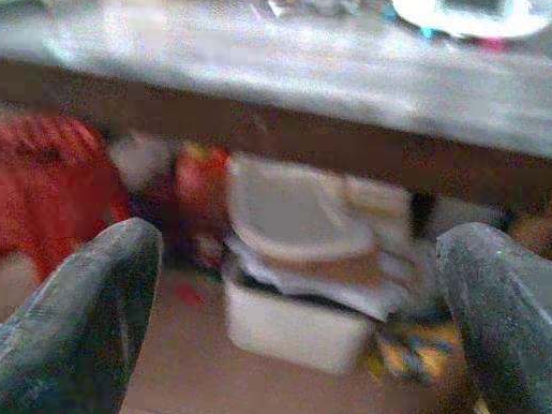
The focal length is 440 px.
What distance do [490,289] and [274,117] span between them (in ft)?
1.284

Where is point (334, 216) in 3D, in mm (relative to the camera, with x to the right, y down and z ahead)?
(136, 21, 1005)

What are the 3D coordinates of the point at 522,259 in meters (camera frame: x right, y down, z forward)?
(0.044, 0.009, 0.078)

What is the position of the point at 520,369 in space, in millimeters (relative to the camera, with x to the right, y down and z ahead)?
(40, 27, 71)

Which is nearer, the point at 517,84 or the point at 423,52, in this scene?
the point at 517,84

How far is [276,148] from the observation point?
1.590 feet

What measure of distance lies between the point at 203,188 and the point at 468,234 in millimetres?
1018

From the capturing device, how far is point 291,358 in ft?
3.269

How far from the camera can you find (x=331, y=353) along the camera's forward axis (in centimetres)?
96.0

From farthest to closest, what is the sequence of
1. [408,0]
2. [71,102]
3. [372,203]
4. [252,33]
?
1. [372,203]
2. [408,0]
3. [252,33]
4. [71,102]

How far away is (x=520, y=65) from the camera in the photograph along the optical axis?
635mm

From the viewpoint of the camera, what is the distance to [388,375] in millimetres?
1002

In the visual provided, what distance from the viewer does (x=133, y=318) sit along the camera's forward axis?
0.270 feet

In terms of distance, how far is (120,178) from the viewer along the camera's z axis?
90.0 centimetres

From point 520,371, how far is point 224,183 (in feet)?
3.401

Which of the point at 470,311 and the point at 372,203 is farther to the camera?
the point at 372,203

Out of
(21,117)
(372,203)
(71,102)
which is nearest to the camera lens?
(71,102)

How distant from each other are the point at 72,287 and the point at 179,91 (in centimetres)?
40.6

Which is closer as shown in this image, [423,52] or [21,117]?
[423,52]

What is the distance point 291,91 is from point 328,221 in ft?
1.933

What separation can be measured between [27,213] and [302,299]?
1.748 feet

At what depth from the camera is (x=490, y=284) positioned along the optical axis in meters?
0.080

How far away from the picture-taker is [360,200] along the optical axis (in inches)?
41.51
